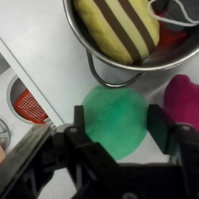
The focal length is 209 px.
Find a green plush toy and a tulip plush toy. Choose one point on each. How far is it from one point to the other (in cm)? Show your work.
Green plush toy: at (115, 130), depth ≈ 15.7 cm
Tulip plush toy: at (195, 106), depth ≈ 17.2 cm
Gap across the image ≈ 7.0 cm
Depth gap = 17.2 - 15.7 = 1.5 cm
Distance = √(gap across the image² + depth gap²) = √(7.0² + 1.5²) = 7.2 cm
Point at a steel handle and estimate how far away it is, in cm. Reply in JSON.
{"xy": [115, 85], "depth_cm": 17.9}
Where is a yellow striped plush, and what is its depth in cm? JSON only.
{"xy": [118, 31], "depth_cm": 15.8}
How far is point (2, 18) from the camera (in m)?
0.213
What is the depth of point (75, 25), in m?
0.160
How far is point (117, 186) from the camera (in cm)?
7.3
